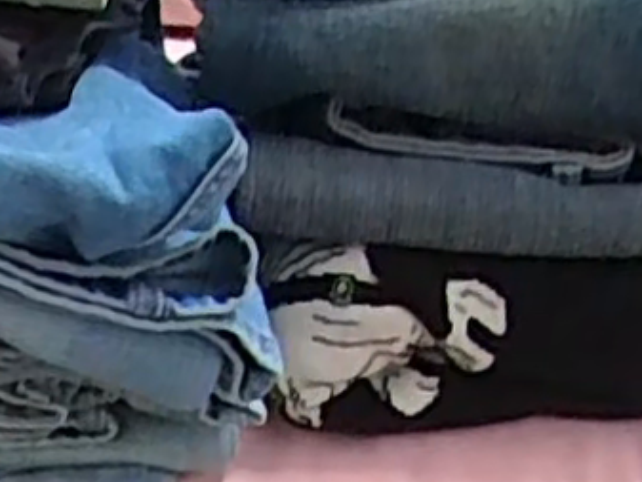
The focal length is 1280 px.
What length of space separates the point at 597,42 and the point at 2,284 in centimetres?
25.9

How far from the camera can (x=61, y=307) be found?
43.1 centimetres

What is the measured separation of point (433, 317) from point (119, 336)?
0.164 m

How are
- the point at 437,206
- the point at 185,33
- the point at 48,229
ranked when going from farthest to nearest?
the point at 185,33 > the point at 437,206 > the point at 48,229

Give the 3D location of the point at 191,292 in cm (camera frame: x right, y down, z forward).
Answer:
(-4.8, 1.9, 46.8)

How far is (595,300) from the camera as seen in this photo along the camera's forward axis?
0.559 meters

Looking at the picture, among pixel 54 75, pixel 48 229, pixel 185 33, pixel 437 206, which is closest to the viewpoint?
pixel 48 229

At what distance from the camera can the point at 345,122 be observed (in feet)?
1.809

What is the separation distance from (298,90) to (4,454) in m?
0.191

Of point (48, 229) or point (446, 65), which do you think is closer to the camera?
point (48, 229)

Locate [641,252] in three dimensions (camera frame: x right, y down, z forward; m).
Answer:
(0.134, 0.004, 0.558)

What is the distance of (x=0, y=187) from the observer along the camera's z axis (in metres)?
0.399

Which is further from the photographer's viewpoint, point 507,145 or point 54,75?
point 507,145

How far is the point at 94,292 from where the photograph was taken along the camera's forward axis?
1.412ft

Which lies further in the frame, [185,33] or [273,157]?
[185,33]

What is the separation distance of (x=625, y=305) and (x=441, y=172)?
97 mm

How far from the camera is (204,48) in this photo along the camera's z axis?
1.751ft

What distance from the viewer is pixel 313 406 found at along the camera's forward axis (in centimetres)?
55.6

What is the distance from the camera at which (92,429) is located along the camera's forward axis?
0.512 m

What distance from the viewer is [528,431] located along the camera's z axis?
1.951 feet

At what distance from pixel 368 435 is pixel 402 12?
0.187 metres

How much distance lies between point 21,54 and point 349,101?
0.145 metres

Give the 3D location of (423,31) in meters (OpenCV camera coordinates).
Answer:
(0.042, -0.085, 0.524)
